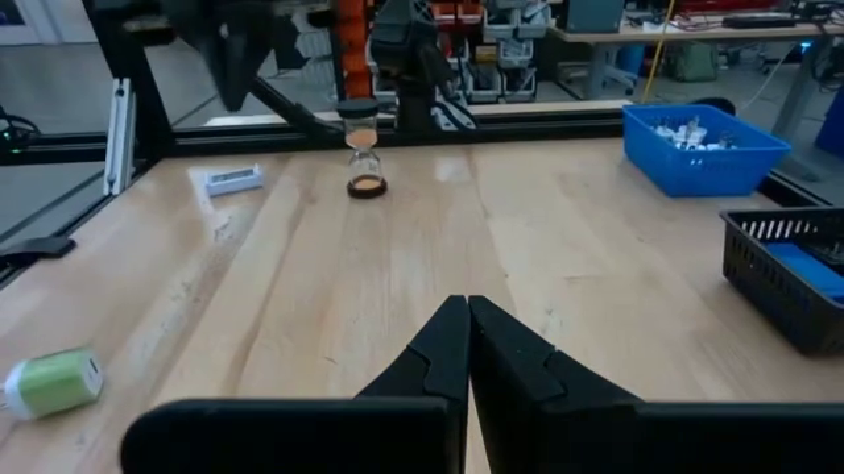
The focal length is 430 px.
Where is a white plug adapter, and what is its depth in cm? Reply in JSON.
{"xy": [234, 178], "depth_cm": 51.1}
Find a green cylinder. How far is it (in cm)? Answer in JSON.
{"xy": [53, 382], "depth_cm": 24.3}
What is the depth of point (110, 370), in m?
0.282
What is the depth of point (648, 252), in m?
0.375
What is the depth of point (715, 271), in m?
0.348
